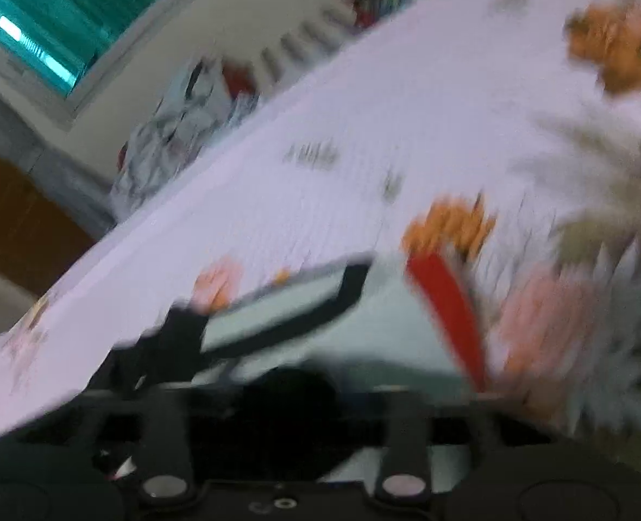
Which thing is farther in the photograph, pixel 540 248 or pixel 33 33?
pixel 33 33

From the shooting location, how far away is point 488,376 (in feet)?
0.511

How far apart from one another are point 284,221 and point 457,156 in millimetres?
131

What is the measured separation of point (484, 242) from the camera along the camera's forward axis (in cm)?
19.1

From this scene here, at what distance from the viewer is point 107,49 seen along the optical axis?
146.7 cm

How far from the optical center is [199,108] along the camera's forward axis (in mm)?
1244

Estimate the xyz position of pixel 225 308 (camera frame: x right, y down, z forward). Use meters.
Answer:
(-0.066, 0.033, 0.272)

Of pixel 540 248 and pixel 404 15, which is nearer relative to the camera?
pixel 540 248

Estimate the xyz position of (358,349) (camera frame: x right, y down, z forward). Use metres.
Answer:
(0.018, 0.042, 0.188)

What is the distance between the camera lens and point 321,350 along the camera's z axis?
203 mm

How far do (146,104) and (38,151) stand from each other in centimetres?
59.0

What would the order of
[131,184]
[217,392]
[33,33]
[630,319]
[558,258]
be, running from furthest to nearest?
[33,33], [131,184], [558,258], [630,319], [217,392]

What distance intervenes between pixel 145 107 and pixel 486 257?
5.998 ft

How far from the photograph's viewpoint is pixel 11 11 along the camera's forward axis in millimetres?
1187

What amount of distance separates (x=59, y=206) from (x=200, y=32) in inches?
43.42

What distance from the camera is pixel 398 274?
0.650 feet

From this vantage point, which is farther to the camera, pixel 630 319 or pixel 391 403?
pixel 630 319

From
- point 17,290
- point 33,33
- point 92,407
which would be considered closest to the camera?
point 92,407

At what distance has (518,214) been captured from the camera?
0.613 feet

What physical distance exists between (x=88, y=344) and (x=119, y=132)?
1.629 meters

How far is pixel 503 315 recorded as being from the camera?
167 mm

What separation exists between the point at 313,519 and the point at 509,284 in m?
0.154

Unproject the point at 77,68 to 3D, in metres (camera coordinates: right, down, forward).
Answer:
(-1.132, -0.933, 1.513)
